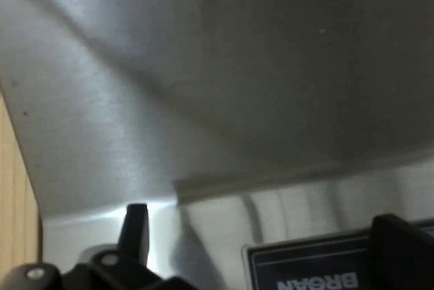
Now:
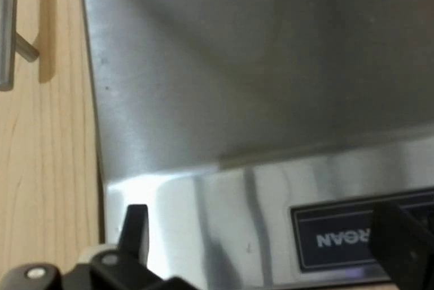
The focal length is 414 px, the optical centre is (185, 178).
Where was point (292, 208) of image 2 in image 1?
[250, 250]
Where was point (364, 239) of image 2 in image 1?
[332, 287]
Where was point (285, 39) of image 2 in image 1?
[224, 56]
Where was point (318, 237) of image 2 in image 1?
[279, 284]
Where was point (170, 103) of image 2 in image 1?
[102, 130]
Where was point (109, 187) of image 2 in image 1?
[48, 225]
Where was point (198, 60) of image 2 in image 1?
[126, 81]
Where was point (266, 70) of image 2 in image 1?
[207, 91]
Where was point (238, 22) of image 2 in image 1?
[165, 36]
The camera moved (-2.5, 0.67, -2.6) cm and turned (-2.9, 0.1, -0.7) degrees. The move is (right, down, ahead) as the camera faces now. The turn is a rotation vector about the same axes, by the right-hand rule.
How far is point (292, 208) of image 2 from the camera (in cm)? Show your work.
In image 1: (250, 250)
Lens distortion: small
With the camera's turn undone = (250, 250) rotated by (2.9, -0.1, 0.7) degrees = (248, 229)
Parallax in x = 248 - 292 = -44 px
Pixels from centre = 248 - 185 = 63 px
Depth = (focal length × move right - pixels from centre × move ahead) / parallax = (414 × (-2.5) - 63 × (-2.6)) / (-44) = (-1035 - (-163.8)) / (-44) = -871.2 / (-44) = 19.8 cm
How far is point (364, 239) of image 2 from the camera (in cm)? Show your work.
In image 1: (332, 287)
Lens distortion: small
With the camera's turn undone = (332, 287) rotated by (2.9, -0.1, 0.7) degrees = (328, 267)
Parallax in x = 328 - 364 = -36 px
Pixels from centre = 328 - 185 = 143 px
Depth = (focal length × move right - pixels from centre × move ahead) / parallax = (414 × (-2.5) - 143 × (-2.6)) / (-36) = (-1035 - (-371.8)) / (-36) = -663.2 / (-36) = 18.4 cm
